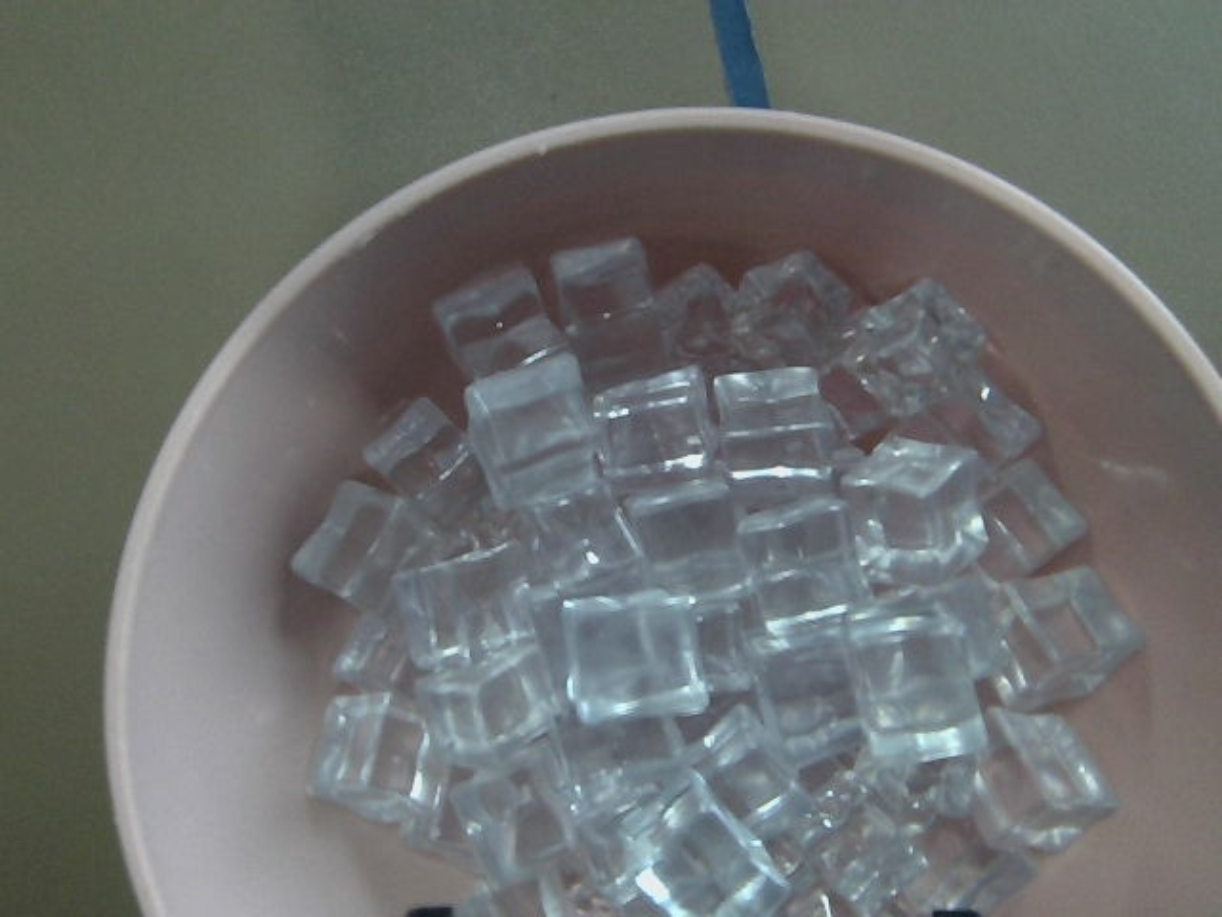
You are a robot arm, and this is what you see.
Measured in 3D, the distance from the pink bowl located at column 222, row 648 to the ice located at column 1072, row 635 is 17cm.
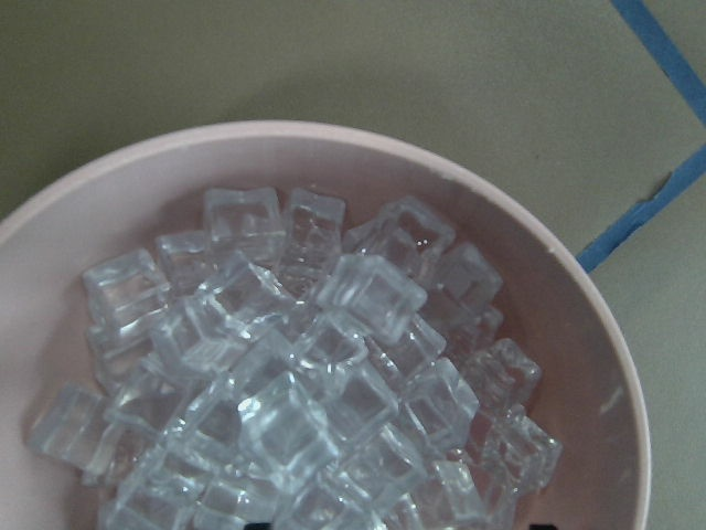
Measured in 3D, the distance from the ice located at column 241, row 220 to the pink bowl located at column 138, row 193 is 4cm.
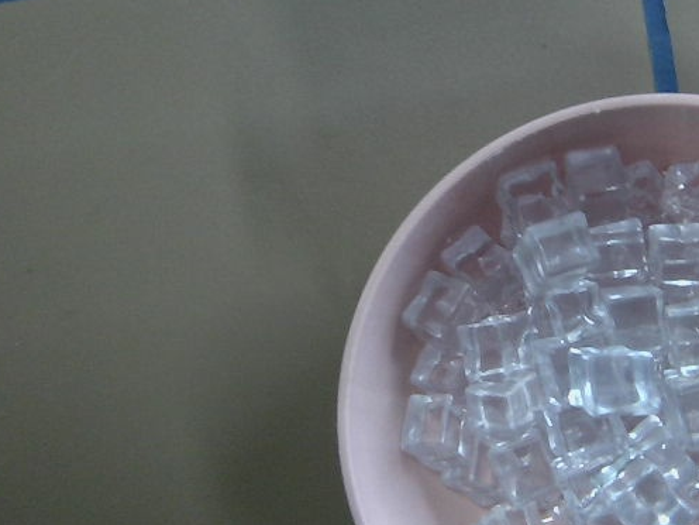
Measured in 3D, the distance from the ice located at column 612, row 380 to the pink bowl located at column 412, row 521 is 9cm.
